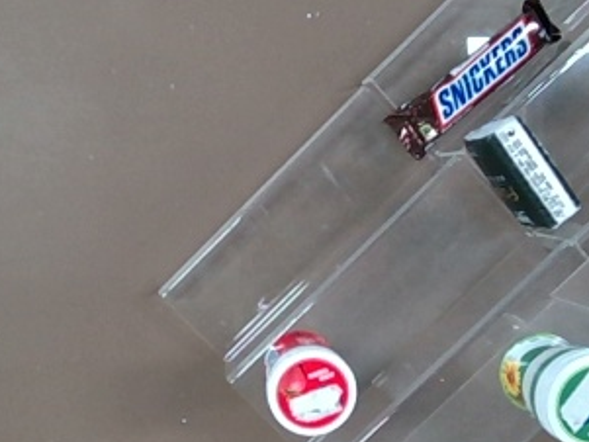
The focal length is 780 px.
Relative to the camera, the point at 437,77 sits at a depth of 0.603 meters.
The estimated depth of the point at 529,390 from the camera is 0.419 meters.
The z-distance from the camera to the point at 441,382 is 0.605 meters.
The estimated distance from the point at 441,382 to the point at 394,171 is 0.168 meters.
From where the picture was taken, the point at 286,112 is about 0.601 meters away.
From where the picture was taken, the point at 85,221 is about 0.593 meters away.
